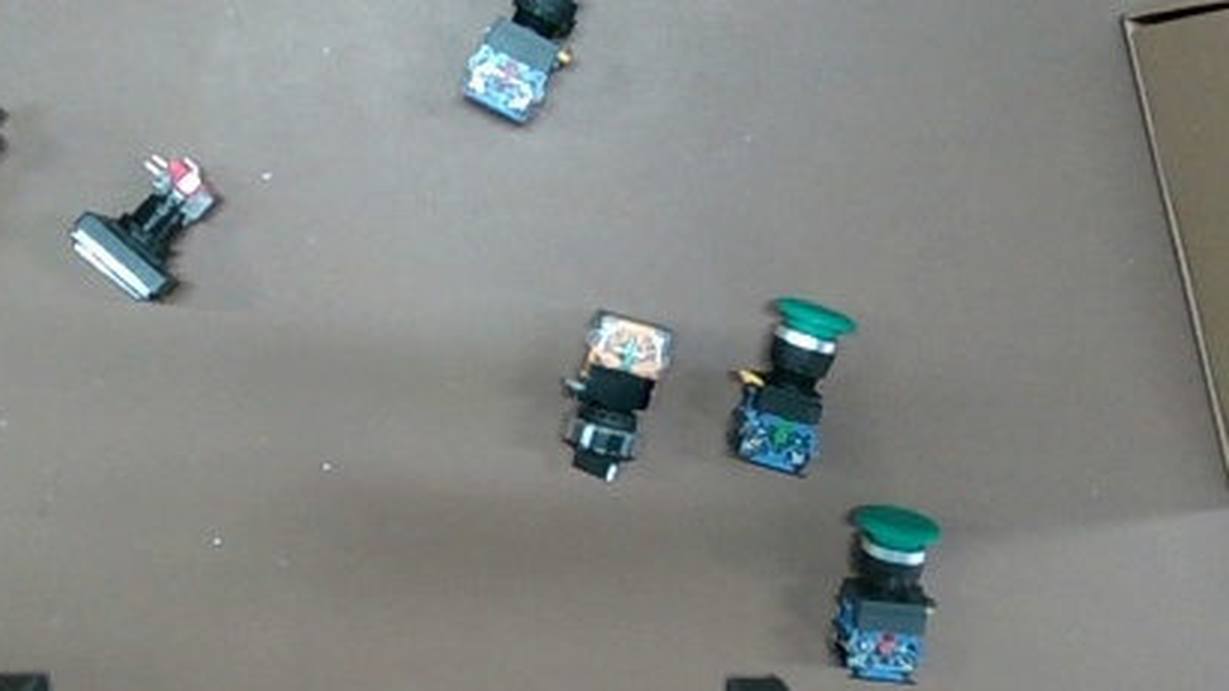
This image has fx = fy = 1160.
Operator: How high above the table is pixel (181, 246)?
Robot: 0.0 cm
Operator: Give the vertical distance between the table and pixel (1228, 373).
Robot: 1.7 cm
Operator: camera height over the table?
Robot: 54.9 cm
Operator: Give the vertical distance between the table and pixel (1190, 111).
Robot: 3.6 cm
